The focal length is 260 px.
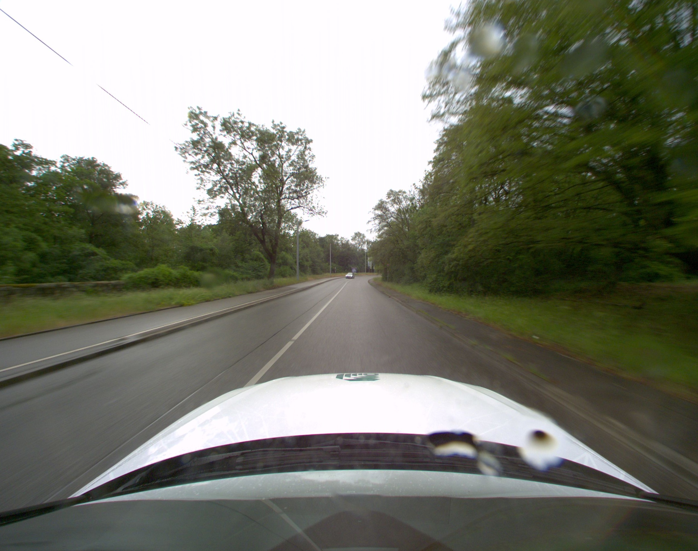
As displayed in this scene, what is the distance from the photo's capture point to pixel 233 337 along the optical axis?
655 centimetres

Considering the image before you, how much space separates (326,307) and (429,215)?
11.0 metres

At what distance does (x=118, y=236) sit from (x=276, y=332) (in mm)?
39948

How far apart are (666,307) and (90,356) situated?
17.1m

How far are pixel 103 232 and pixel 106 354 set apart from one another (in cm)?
3876

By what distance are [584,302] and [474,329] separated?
8976mm

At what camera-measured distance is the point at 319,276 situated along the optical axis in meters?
57.2

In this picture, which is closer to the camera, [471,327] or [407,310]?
[471,327]

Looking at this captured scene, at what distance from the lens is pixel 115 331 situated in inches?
274

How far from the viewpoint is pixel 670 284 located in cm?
1238

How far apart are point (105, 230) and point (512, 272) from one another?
45.2 metres

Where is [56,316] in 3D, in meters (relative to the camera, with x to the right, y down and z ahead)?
(-8.76, 1.23, 7.70)

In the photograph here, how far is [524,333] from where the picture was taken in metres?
5.71

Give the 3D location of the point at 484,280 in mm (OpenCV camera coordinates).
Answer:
(7968, 382, 15972)

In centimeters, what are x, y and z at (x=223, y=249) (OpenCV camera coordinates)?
(-1792, -337, 3601)

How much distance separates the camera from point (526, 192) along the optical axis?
5639 millimetres

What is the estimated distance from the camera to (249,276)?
105ft

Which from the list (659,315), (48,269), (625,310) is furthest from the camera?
(48,269)

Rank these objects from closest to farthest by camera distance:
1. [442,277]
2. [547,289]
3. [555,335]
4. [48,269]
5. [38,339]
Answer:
[555,335]
[38,339]
[547,289]
[442,277]
[48,269]

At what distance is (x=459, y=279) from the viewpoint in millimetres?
17031

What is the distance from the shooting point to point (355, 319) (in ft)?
29.8

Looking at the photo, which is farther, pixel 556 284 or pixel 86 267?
pixel 86 267

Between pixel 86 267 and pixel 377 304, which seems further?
pixel 86 267
